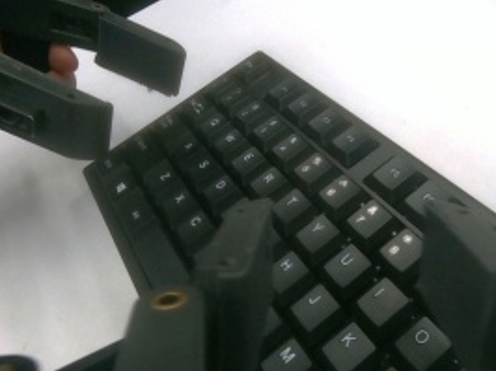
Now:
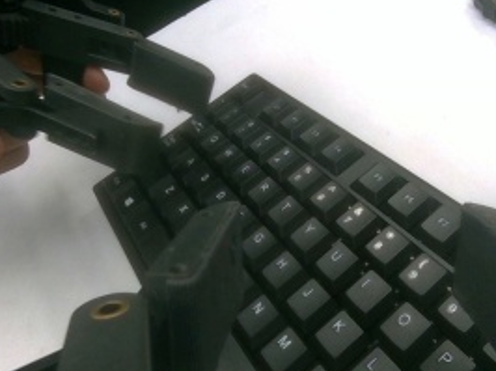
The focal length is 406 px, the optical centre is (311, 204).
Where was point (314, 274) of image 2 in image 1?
[320, 278]
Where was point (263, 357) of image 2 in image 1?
[264, 370]
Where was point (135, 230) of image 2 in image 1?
[126, 219]
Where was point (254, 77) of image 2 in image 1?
[259, 55]
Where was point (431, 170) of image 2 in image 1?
[451, 165]
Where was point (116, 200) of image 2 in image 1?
[107, 185]
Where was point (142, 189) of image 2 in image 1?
[136, 174]
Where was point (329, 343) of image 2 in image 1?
[337, 360]
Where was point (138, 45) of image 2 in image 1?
moved
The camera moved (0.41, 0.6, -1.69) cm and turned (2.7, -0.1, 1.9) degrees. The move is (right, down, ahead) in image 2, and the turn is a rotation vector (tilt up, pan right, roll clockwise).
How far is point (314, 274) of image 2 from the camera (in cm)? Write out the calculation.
In image 1: (320, 278)
Lens distortion: small
Without the rotation = (320, 278) rotated by (-2.7, 0.1, -1.9) degrees = (324, 298)
Shift in y = 298 − 274 = 24 px
Pixels from centre = 298 − 204 = 94 px
Depth = (focal length × move down − pixels from centre × move ahead) / shift = (406 × 0.6 − 94 × (-1.69)) / 24 = (243.6 − (-158.86)) / 24 = 402.46 / 24 = 16.8 cm
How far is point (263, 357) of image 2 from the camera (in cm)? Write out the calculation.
In image 1: (264, 370)
Lens distortion: small
Without the rotation = (264, 370) rotated by (-2.7, 0.1, -1.9) degrees = (270, 394)
Shift in y = 394 − 357 = 37 px
Pixels from centre = 394 − 204 = 190 px
Depth = (focal length × move down − pixels from centre × move ahead) / shift = (406 × 0.6 − 190 × (-1.69)) / 37 = (243.6 − (-321.1)) / 37 = 564.7 / 37 = 15.3 cm
